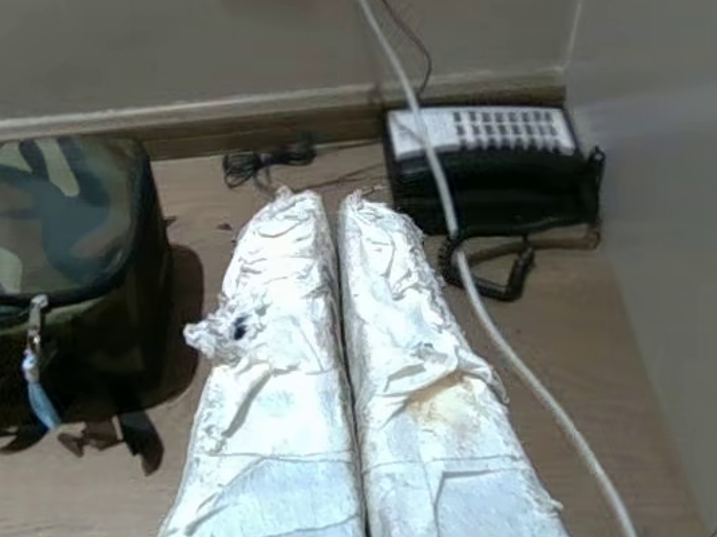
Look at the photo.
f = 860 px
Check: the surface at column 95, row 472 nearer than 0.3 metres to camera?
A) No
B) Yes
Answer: A
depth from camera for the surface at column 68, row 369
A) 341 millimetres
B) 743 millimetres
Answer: B
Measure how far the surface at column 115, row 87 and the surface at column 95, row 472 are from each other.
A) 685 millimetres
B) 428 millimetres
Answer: B
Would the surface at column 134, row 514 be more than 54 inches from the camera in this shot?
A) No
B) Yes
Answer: A
